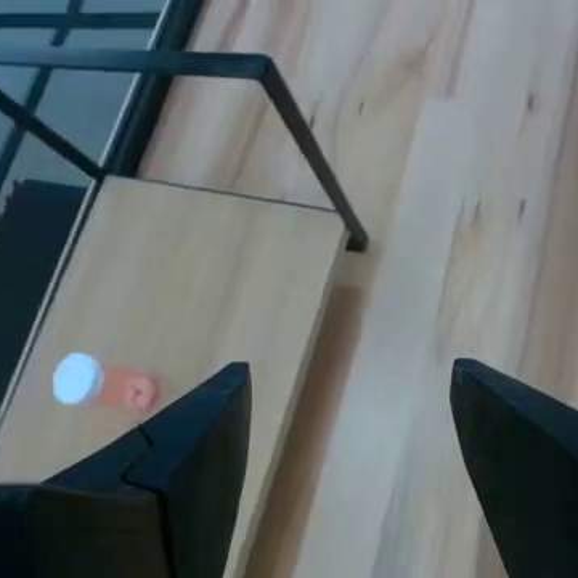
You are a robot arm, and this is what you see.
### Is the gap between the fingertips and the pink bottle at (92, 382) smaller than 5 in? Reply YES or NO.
NO

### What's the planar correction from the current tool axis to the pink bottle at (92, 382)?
left by 4.7 in, down by 3.1 in

